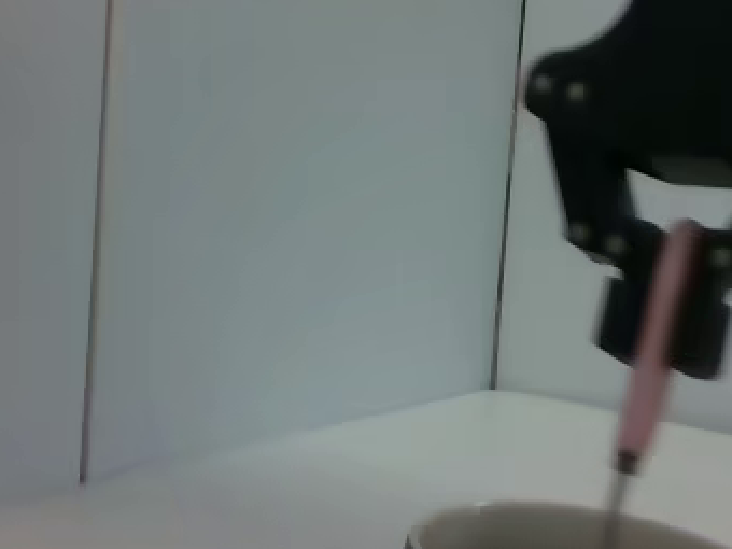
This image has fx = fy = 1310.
1. Where along the depth axis is the tiled wall seen at (52, 87), counting from the camera?
A) 26.3 cm B) 39.6 cm C) 59.5 cm
C) 59.5 cm
2. What is the distance between the tiled wall seen at (52, 87) and the spot at (289, 455), measured point to point?
A) 13.5 cm B) 26.9 cm C) 19.0 cm D) 9.6 cm
B) 26.9 cm
3. Give the 3D distance separating the spot at (192, 481) and the spot at (315, 93).
A) 42.9 cm B) 23.5 cm C) 12.9 cm D) 7.1 cm
B) 23.5 cm
4. How far away does the spot at (545, 332) sit from the point where this was shot?
A) 186.3 cm B) 97.9 cm
B) 97.9 cm
5. How far are the spot at (130, 457) and the spot at (74, 431) from each other?
A) 4.7 cm B) 2.1 cm C) 22.4 cm D) 10.2 cm
A) 4.7 cm
6. i need the depth for the spot at (74, 431)
A) 64.2 cm B) 132.1 cm
A) 64.2 cm
